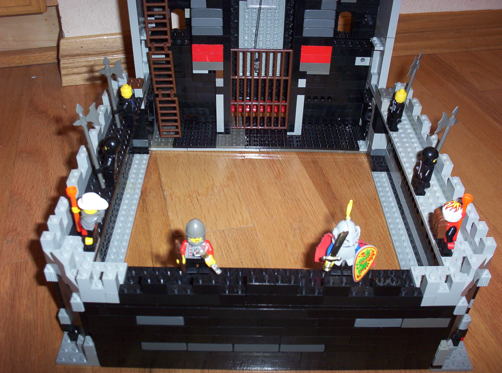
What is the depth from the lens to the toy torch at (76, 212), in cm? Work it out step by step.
Opposite edges: (70, 185), (83, 235)
Actual size across the view ≈ 3.6 cm
Size in pixels = √((83 - 70)² + (235 - 185)²) = 52 px
Focal length ≈ 520 px
Distance from the camera = focal length × actual size / size in pixels = 520 × 3.6 / 52 = 36.0 cm
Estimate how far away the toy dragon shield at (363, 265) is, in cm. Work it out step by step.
Opposite edges: (373, 246), (354, 281)
Actual size across the view ≈ 2.5 cm
Size in pixels = √((373 - 354)² + (281 - 246)²) = 40 px
Distance from the camera = focal length × actual size / size in pixels = 520 × 2.5 / 40 = 32.5 cm
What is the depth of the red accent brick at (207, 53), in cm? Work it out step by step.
Opposite edges: (192, 53), (223, 53)
Actual size across the view ≈ 3.2 cm
Size in pixels = 223 - 192 = 31 px
Distance from the camera = focal length × actual size / size in pixels = 520 × 3.2 / 31 = 53.7 cm
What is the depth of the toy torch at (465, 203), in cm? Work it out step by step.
Opposite edges: (472, 196), (459, 226)
Actual size across the view ≈ 2.3 cm
Size in pixels = √((472 - 459)² + (226 - 196)²) = 33 px
Distance from the camera = focal length × actual size / size in pixels = 520 × 2.3 / 33 = 36.2 cm
